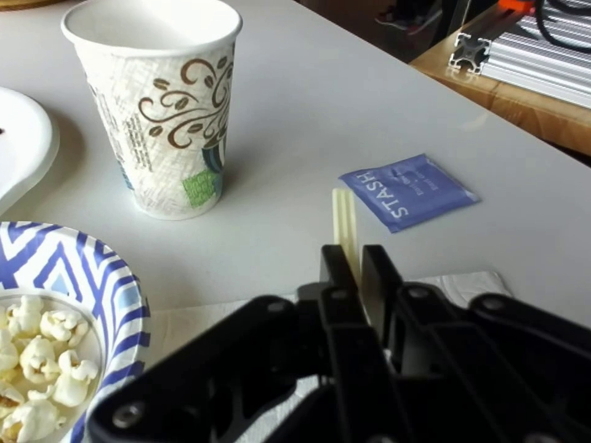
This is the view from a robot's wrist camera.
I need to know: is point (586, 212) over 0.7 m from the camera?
no
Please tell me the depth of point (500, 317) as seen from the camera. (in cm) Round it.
12 cm
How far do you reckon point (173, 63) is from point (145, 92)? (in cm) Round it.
2 cm
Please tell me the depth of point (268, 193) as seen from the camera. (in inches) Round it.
12 in
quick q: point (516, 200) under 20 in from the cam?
yes
